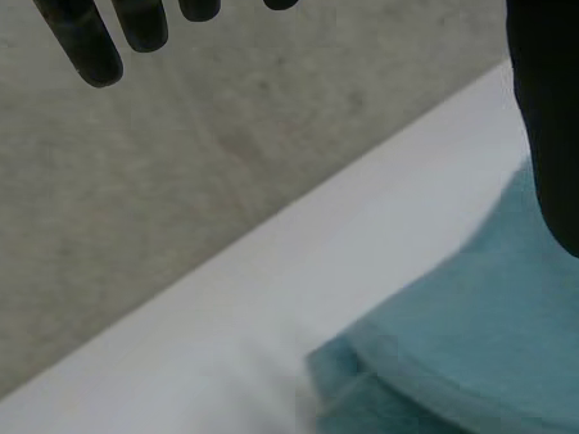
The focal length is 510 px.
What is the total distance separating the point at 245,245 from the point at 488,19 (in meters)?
0.538

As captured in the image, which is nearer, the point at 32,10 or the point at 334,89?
the point at 32,10

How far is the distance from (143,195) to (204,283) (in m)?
0.129

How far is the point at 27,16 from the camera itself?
52.6 centimetres

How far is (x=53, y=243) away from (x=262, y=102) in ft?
0.979

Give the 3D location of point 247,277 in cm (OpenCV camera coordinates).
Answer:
(-4.3, 6.1, 51.4)

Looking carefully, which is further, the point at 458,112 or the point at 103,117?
the point at 458,112

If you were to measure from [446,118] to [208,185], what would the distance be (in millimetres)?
327

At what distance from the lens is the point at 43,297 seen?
559mm

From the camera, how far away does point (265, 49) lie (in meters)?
0.636

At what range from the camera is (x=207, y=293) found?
533 mm

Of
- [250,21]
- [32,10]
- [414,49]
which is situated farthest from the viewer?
[414,49]

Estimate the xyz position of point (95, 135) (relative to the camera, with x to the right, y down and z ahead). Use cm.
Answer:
(-21.8, -9.2, 56.5)

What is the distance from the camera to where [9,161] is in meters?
0.533

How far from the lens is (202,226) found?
624mm

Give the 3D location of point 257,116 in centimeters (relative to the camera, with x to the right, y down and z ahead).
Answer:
(-4.1, -12.9, 64.0)

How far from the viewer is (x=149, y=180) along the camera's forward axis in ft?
1.946

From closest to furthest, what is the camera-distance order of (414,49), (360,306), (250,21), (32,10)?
(360,306) < (32,10) < (250,21) < (414,49)

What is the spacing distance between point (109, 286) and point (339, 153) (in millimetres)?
340

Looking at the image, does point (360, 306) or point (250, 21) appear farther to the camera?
point (250, 21)

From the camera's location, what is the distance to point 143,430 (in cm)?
35.6

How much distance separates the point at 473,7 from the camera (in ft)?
2.520

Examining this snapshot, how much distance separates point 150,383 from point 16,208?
263 mm
